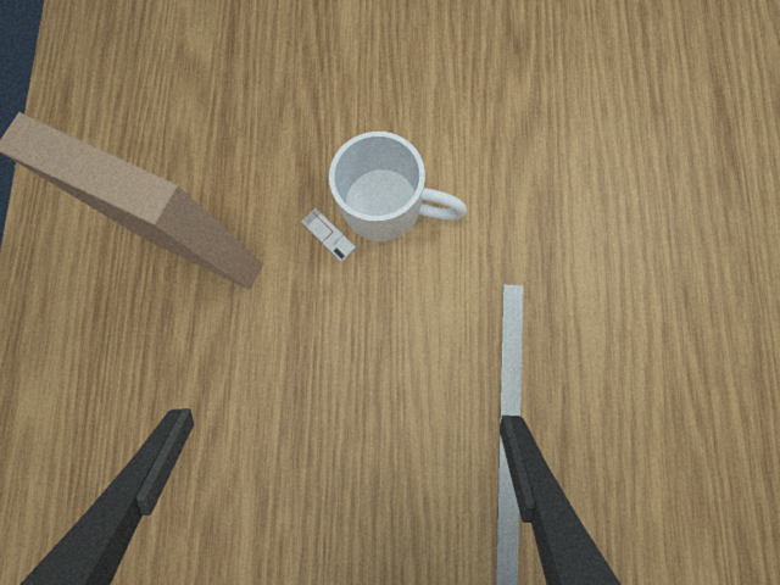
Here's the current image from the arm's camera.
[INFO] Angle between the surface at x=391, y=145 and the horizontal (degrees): 89°
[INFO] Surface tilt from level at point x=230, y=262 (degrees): 90°
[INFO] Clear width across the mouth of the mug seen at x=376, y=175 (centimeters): 7.0 cm
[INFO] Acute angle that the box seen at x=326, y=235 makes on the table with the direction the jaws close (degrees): 44°
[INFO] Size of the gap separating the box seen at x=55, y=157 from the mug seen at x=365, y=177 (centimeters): 8.4 cm
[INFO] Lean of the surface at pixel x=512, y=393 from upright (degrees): 90°
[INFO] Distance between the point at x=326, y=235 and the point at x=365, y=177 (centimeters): 6.8 cm
